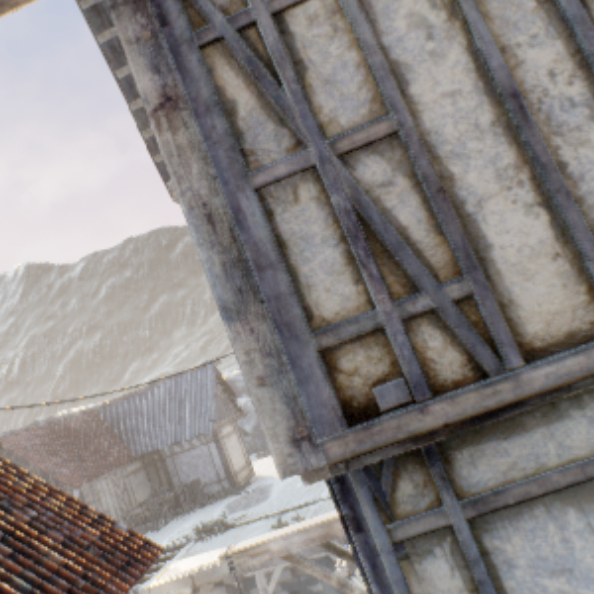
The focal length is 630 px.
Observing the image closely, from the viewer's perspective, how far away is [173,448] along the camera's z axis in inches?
1213

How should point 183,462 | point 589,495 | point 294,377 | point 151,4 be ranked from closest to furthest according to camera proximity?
point 294,377, point 151,4, point 589,495, point 183,462

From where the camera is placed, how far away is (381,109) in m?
3.35

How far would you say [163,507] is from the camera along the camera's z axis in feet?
90.7

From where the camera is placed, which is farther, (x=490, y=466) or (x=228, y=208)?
(x=490, y=466)

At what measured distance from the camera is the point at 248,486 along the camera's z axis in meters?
30.3

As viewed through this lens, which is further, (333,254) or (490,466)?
(490,466)

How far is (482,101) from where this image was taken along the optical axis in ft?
10.9

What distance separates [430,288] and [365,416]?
710 millimetres

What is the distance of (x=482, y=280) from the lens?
322cm

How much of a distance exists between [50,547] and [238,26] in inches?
222

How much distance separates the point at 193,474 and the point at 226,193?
2918 centimetres

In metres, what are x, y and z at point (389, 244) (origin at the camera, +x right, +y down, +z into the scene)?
(0.44, -0.28, 3.26)

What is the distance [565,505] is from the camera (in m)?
3.73

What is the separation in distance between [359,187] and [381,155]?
8.3 inches

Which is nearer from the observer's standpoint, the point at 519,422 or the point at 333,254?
the point at 333,254

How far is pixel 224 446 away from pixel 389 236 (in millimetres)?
28761

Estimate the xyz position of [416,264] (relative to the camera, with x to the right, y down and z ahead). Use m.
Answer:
(0.57, -0.18, 3.25)

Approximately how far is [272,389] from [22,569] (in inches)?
161

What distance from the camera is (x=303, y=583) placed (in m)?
17.9

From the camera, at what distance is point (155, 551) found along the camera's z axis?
7.61m

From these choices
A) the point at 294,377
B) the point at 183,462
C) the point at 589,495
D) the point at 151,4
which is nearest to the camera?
the point at 294,377

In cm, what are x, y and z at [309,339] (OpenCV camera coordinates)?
(4, 20, 324)
